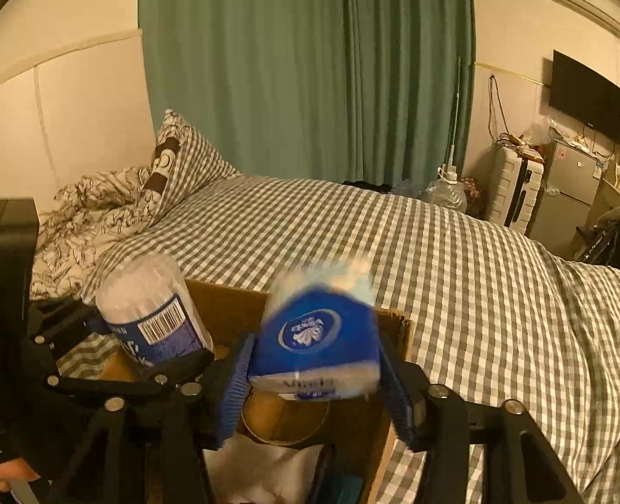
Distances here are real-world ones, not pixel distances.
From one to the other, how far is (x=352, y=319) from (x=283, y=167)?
1345 mm

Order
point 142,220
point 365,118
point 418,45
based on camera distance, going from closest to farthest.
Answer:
1. point 142,220
2. point 418,45
3. point 365,118

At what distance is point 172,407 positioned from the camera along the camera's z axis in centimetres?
6.0

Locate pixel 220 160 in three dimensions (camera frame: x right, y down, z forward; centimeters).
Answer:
(-24.4, -25.1, 68.1)

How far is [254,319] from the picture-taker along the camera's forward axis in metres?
0.23

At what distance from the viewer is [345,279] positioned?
0.401 feet

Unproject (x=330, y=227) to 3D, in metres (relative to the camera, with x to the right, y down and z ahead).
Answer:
(0.032, -0.040, 0.441)

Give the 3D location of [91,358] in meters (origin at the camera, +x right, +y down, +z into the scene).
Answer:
(-0.273, 0.126, 0.235)

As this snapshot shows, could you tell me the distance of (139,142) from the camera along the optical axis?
611 millimetres

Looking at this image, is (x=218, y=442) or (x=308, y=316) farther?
(x=308, y=316)

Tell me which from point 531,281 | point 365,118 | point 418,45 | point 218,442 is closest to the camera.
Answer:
point 218,442

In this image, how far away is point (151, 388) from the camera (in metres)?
0.07

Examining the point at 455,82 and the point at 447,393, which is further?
the point at 455,82

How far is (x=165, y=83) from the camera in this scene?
2.076ft

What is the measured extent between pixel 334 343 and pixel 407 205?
0.45m

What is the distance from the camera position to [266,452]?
0.521ft

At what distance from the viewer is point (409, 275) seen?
33.8cm

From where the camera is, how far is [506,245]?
36.9 cm

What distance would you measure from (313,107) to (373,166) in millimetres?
827

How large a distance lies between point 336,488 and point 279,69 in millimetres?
1413

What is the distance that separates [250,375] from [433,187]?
144.7 cm

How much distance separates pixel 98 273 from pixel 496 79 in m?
2.17
